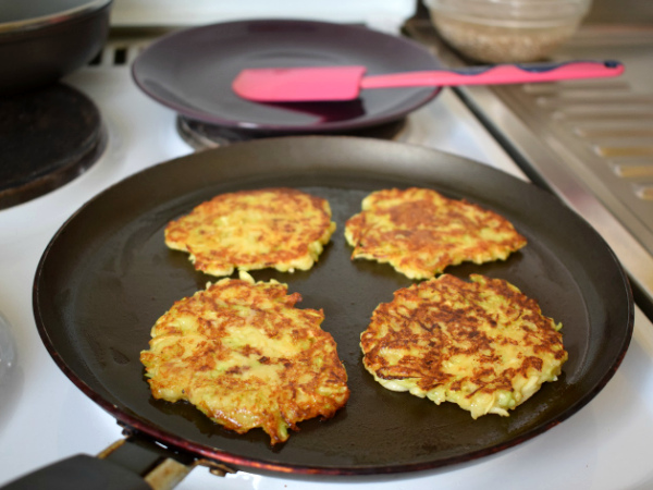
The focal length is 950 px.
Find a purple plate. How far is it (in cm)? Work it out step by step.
Pixel: (278, 44)
Edges: (132, 70), (441, 65)
Span in pixels = √((441 - 132)² + (70 - 65)²) = 309 px
True span ≈ 21.6 cm
Distance from the camera = focal length · true span / span in pixels = 950 · 21.6 / 309 = 66.4 cm
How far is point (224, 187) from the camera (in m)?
0.56
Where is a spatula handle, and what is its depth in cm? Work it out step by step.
Pixel: (497, 74)
Edges: (360, 83), (621, 68)
Span in pixels = √((621 - 360)² + (83 - 68)²) = 261 px
True span ≈ 16.2 cm
Distance from the camera = focal length · true span / span in pixels = 950 · 16.2 / 261 = 59.0 cm
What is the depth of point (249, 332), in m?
0.46
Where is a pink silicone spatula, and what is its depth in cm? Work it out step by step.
Pixel: (438, 77)
Edges: (232, 87), (620, 68)
Span in pixels = √((620 - 232)² + (87 - 68)²) = 388 px
True span ≈ 25.0 cm
Distance from the camera = focal length · true span / span in pixels = 950 · 25.0 / 388 = 61.2 cm
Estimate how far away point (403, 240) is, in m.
0.52
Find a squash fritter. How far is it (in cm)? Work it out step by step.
Pixel: (463, 344)
Edges: (362, 335), (567, 355)
Span in pixels = √((567 - 362)² + (355 - 335)²) = 206 px
True span ≈ 9.9 cm
Distance from the camera = focal length · true span / span in pixels = 950 · 9.9 / 206 = 45.7 cm
